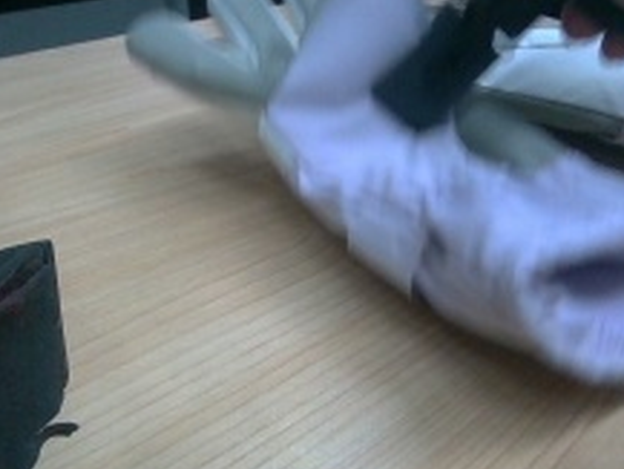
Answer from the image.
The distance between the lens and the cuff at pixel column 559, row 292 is 6.6 in.
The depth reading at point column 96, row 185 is 11.4 in.
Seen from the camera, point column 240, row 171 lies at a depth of 11.9 in.
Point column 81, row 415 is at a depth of 6.7 in.
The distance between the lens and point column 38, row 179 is 11.6 in.
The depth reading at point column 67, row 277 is 8.9 in.
